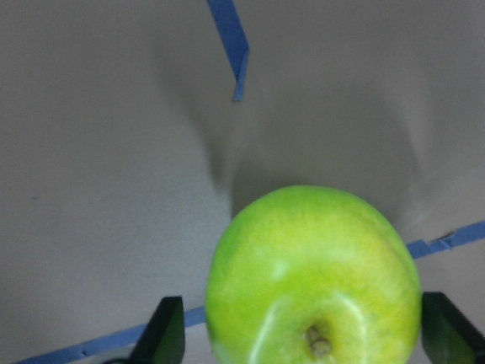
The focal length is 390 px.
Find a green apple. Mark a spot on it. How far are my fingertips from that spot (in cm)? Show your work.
Where the fingertips would meet: pixel (300, 304), depth: about 16.0 cm
Green apple: pixel (313, 281), depth: about 13.1 cm
Forward = object depth - fingertip depth = 13.1 - 16.0 = -2.9 cm
Right of the fingertips: about 0.2 cm
Down from the fingertips: about -1.8 cm
Total distance = sqrt(forward^2 + right^2 + down^2) = sqrt((-2.9)^2 + 0.2^2 + (-1.8)^2) = 3.4 cm
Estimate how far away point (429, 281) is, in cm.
19.5
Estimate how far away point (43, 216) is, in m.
0.185
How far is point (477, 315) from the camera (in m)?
0.202
